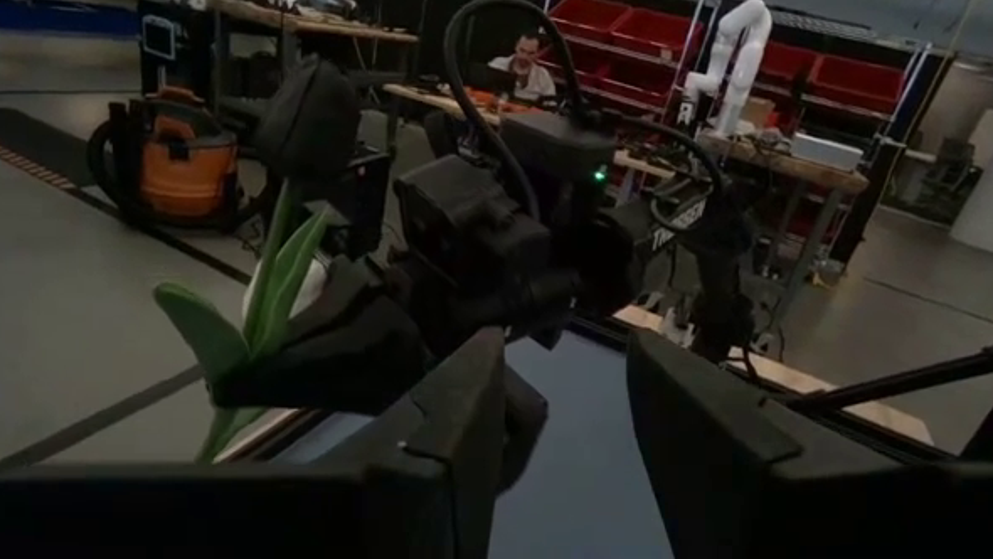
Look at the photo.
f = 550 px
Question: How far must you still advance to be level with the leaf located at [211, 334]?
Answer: 3.4 in

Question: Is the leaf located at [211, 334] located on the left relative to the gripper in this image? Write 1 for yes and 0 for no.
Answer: 1

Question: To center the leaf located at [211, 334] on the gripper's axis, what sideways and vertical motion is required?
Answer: left by 5.0 in, down by 1.6 in

